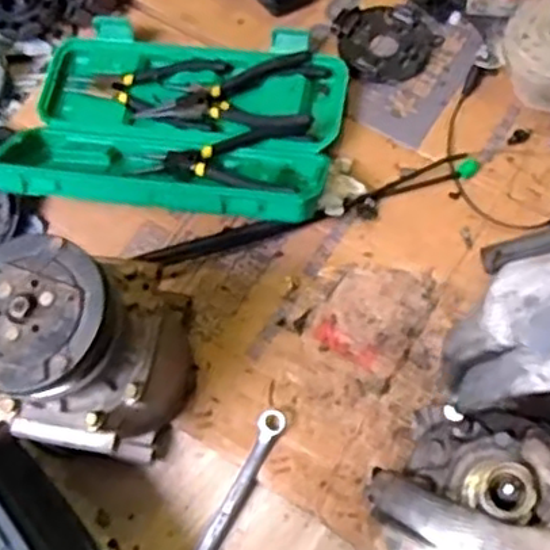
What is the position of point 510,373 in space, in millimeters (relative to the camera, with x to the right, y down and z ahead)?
(131, 55, 449)

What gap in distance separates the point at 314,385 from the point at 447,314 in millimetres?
128

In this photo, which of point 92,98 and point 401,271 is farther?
point 92,98

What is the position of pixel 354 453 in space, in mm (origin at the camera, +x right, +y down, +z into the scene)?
(65, 145, 663)

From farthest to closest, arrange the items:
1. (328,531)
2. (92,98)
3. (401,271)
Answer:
(92,98), (401,271), (328,531)

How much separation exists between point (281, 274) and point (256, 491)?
0.619 feet

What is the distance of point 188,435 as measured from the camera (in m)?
0.684

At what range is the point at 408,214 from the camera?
73.4cm

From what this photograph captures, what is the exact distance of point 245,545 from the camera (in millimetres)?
649

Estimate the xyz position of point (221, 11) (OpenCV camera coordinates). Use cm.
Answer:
(-5.4, -26.8, 83.6)

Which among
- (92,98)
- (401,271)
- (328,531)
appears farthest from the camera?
(92,98)

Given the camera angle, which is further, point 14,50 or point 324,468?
point 14,50

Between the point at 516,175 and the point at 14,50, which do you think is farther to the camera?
the point at 14,50

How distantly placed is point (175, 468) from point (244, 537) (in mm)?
81

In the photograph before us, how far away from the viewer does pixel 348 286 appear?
716mm

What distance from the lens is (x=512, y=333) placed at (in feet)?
1.441

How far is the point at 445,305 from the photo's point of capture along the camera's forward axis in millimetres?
695

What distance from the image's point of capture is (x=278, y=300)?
28.35 inches

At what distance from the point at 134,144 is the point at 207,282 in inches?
5.89

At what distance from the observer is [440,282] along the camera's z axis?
70.3cm

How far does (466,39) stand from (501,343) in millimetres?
457

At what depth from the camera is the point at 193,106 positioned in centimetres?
76.8

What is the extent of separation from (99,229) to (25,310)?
24.4 centimetres
